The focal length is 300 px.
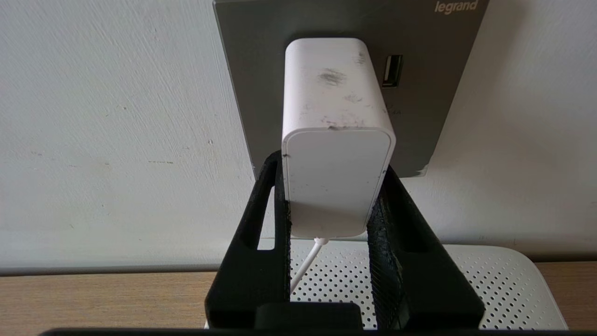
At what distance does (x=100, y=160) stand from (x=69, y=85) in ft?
0.16

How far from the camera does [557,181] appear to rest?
18.5 cm

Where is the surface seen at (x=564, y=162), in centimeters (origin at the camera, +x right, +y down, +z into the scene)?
(15.6, -0.6, 17.3)

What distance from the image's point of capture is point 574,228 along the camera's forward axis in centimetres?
22.1

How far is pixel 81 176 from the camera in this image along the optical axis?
0.18 meters

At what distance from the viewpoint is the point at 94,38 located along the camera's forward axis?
12.1 centimetres

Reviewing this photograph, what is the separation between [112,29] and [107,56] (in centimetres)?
1.3

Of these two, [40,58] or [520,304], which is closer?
[40,58]

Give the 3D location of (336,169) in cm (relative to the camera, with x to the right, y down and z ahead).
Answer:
(1.2, -0.1, 9.2)

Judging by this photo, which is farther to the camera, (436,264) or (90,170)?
(90,170)

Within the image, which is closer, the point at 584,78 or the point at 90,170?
the point at 584,78

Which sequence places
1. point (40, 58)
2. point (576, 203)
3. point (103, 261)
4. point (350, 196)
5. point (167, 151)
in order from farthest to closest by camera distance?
1. point (103, 261)
2. point (576, 203)
3. point (167, 151)
4. point (40, 58)
5. point (350, 196)

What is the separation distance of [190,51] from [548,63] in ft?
0.50

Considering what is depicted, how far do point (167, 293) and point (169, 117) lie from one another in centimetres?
16.6

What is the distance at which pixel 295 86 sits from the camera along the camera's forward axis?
9.3 centimetres

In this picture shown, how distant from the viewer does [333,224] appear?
113mm

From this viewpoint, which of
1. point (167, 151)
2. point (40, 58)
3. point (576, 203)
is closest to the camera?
point (40, 58)

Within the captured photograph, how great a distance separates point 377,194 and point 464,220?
0.495 ft

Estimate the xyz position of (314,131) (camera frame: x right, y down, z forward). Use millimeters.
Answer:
(5, -11, 81)

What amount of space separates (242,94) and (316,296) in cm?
13.3

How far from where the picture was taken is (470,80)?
5.28 inches

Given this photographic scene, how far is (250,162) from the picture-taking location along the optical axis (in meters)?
0.16

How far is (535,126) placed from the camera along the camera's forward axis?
0.15m
